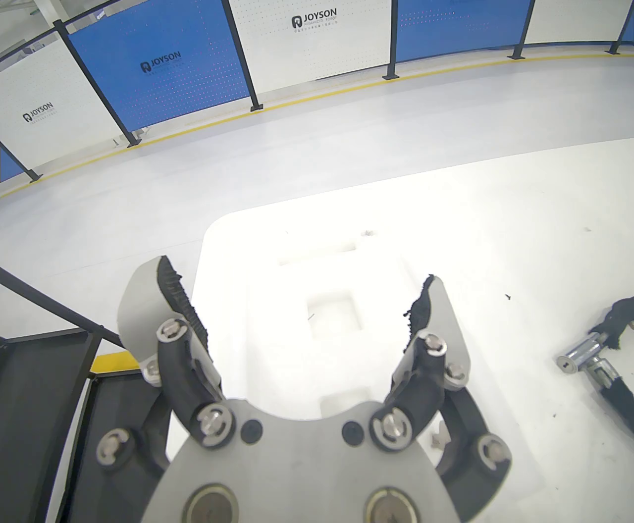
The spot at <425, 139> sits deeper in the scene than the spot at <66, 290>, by 0.30 m.
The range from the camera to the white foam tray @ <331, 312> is 0.23 m.
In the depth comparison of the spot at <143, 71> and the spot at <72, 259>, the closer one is the spot at <72, 259>.
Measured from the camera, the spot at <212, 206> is 1.48 m away.
